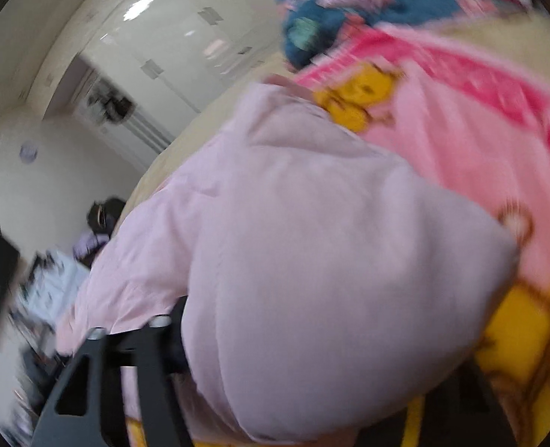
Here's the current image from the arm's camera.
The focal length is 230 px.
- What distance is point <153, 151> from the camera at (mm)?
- around 2857 mm
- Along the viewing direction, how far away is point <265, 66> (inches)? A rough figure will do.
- around 39 in
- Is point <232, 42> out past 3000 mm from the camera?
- nope
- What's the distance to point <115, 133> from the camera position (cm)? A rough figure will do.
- around 250 cm
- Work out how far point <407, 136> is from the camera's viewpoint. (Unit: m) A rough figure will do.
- around 0.17 m
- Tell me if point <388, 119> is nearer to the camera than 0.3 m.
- yep
